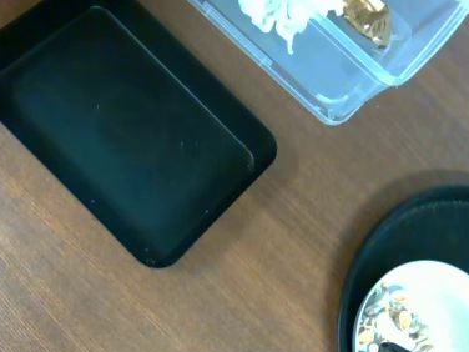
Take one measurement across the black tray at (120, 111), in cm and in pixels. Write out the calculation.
Physical size ≈ 19.6 cm
Edge pixels: (54, 174), (181, 47)
Size in pixels = √((181 - 54)² + (174 - 47)²) = 180 px
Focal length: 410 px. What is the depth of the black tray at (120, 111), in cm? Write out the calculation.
Distance from the camera = focal length × physical size / size in pixels = 410 × 19.6 / 180 = 44.6 cm
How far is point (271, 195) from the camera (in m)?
0.44
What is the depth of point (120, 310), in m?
0.39
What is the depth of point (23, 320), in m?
0.37
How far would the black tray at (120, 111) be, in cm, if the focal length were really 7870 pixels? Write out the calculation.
Distance from the camera = focal length × physical size / size in pixels = 7870 × 19.6 / 180 = 857.0 cm
